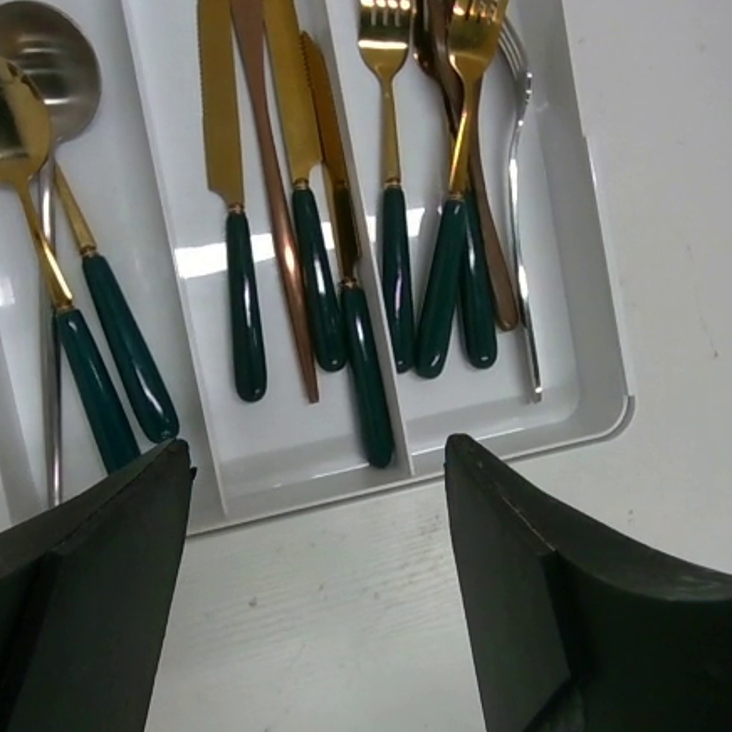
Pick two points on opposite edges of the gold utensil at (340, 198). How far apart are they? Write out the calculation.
Actual size ≈ 18.9 cm
Edges: (317, 47), (381, 467)
Size in the image = sqrt((381 - 317)^2 + (467 - 47)^2) = 425 px
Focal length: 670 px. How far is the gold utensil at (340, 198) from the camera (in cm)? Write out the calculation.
Distance from the camera = focal length * actual size / size in the image = 670 * 18.9 / 425 = 29.8 cm
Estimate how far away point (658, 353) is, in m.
0.34
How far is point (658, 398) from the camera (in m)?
0.34
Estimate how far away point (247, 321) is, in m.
0.29
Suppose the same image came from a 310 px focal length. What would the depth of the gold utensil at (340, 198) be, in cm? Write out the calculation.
Distance from the camera = focal length * actual size / size in the image = 310 * 18.9 / 425 = 13.8 cm
